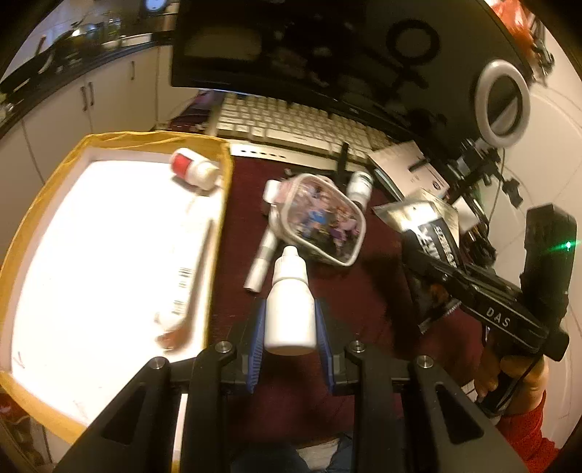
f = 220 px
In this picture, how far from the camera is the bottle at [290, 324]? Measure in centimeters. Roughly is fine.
10 centimetres

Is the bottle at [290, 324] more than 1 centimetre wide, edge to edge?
yes

